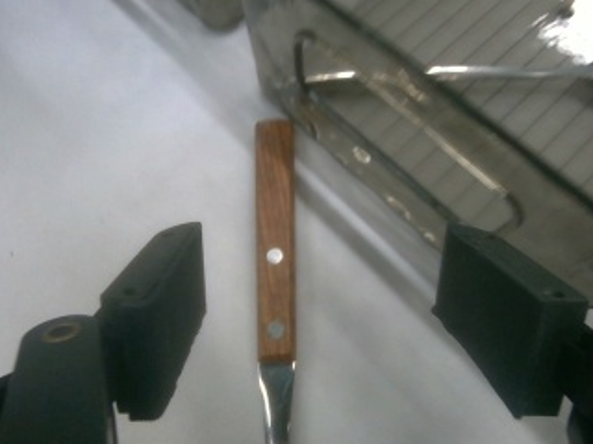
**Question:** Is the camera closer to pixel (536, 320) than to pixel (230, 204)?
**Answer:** Yes

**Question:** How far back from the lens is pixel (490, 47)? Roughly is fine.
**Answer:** Approximately 19 cm

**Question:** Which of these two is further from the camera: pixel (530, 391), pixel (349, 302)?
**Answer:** Pixel (349, 302)

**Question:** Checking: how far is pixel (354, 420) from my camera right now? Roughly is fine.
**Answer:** Approximately 14 cm

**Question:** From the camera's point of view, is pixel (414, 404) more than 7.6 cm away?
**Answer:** Yes

